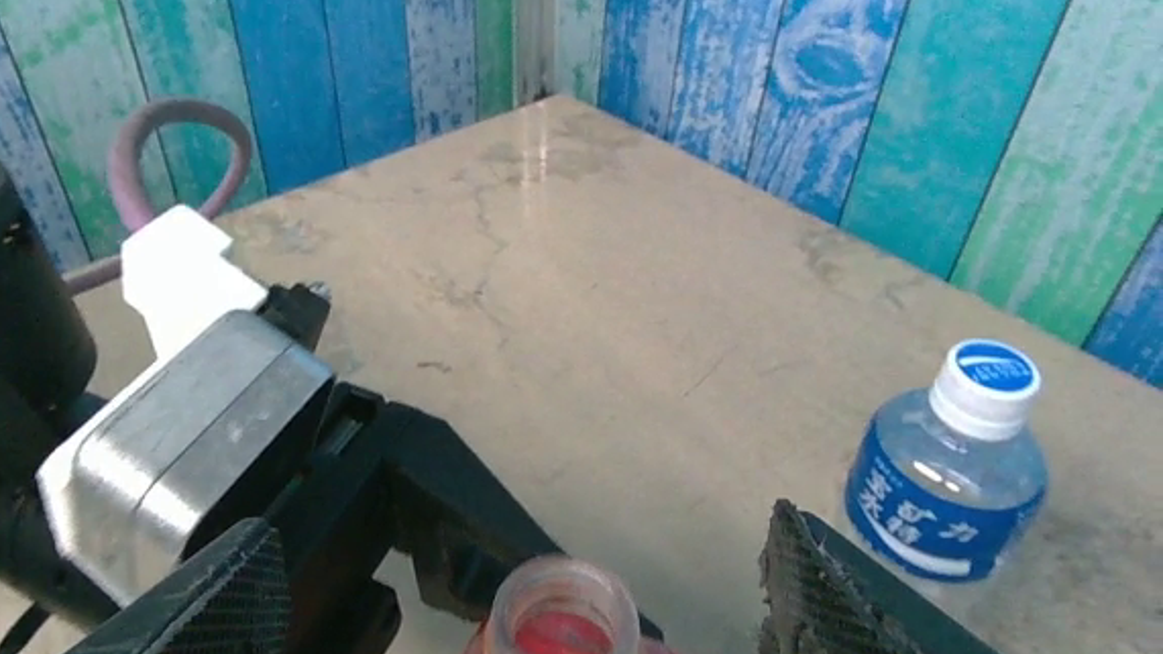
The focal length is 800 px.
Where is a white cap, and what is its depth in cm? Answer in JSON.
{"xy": [988, 382], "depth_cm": 27.1}
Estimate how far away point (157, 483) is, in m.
0.123
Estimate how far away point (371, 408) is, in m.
0.216
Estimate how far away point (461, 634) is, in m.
0.367
